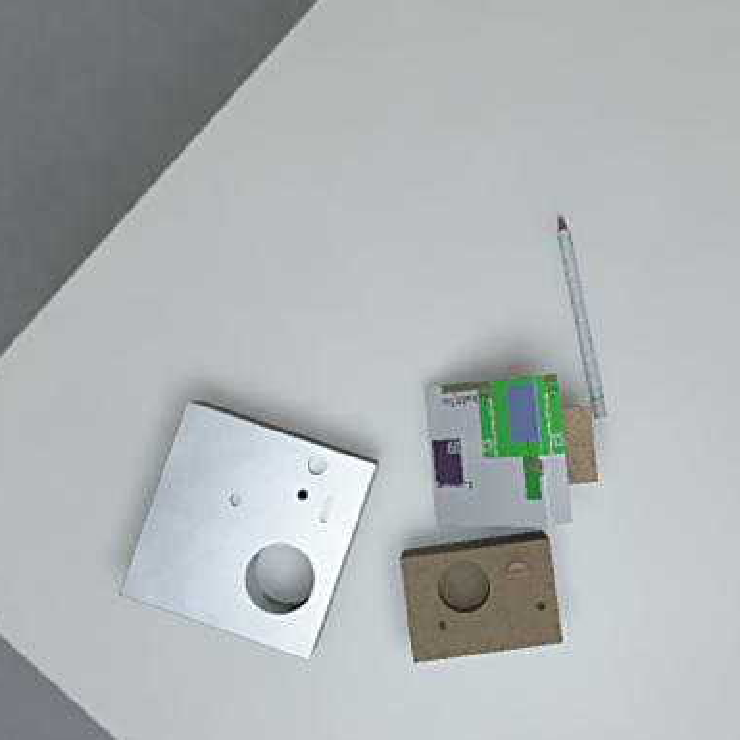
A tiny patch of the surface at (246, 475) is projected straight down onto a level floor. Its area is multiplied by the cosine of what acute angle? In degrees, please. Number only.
0
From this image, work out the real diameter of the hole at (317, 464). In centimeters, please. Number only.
1.3
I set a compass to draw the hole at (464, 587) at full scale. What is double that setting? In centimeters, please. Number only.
3.3
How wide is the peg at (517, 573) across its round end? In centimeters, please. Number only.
1.4
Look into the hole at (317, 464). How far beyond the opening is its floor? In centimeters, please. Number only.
1.4
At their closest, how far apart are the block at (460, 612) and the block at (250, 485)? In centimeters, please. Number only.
3.4
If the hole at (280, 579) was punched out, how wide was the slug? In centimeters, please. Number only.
4.6
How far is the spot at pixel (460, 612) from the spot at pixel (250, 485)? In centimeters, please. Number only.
15.8
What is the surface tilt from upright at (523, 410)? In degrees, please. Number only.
41
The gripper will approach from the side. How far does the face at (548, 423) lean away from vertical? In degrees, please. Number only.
51
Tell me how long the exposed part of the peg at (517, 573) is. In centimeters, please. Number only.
0.8
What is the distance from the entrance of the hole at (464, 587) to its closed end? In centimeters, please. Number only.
2.4
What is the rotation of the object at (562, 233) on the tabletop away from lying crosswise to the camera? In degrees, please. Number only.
79
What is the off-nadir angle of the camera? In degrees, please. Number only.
4
